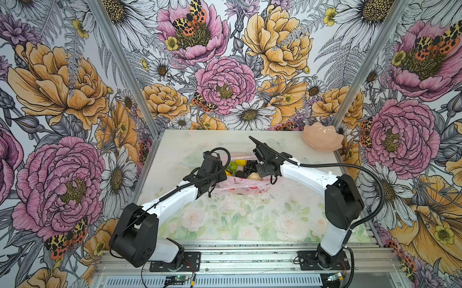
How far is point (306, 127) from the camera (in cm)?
122.0
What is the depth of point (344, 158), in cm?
113.1
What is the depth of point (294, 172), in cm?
59.8
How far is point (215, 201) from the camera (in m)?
0.923
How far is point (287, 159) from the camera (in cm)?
61.5
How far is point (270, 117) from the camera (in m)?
1.191
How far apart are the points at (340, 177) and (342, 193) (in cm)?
6.8
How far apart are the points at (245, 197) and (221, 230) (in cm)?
19.5
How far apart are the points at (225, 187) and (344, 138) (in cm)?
80.9
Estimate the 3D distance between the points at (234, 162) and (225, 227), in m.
0.340
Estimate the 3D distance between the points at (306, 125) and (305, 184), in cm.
74.8
